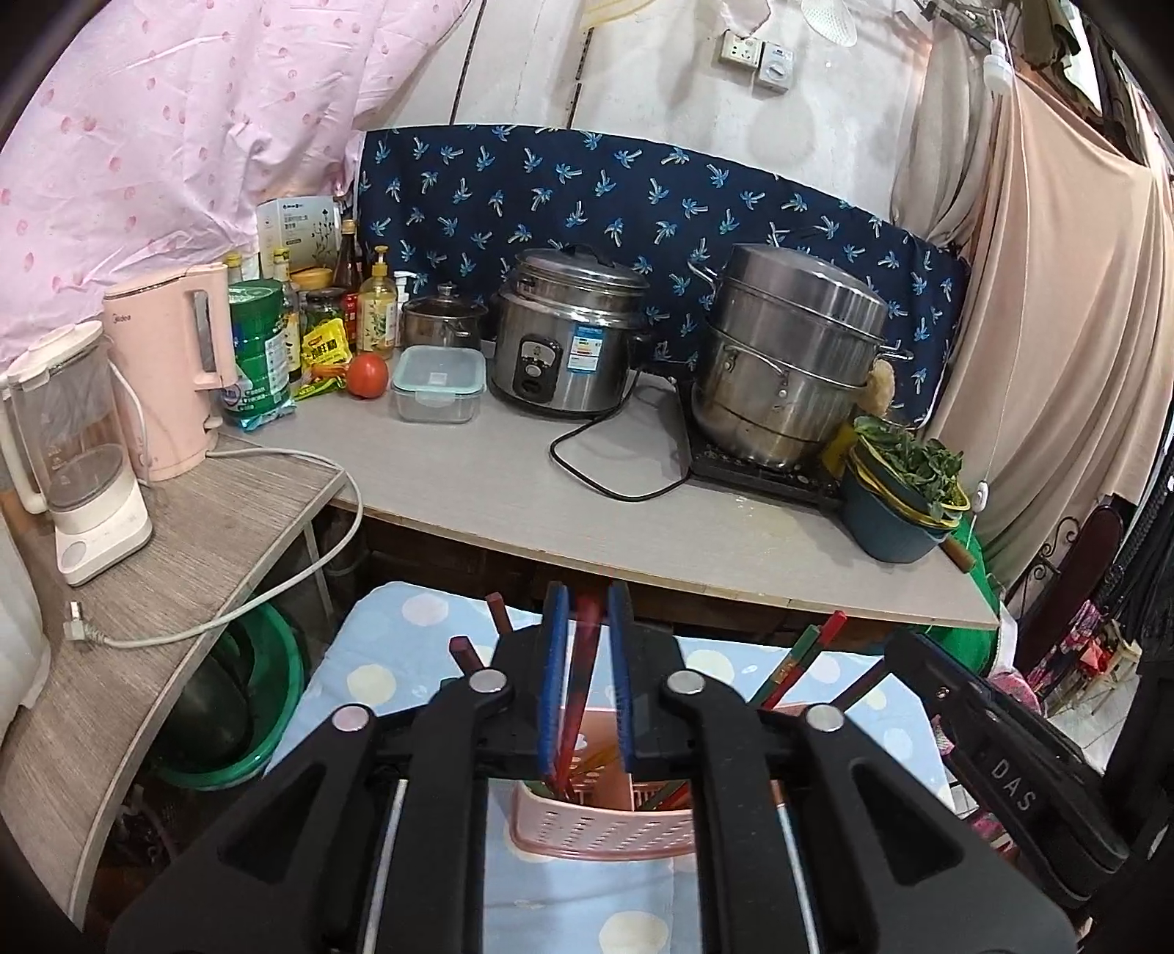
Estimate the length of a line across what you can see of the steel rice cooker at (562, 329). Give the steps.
Physical size ≈ 23.8 cm
Edge pixels: (499, 328), (643, 332)
Apparent size = √((643 - 499)² + (332 - 328)²) = 144 px
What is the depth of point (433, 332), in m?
0.82
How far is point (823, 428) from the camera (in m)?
0.63
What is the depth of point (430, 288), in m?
0.97
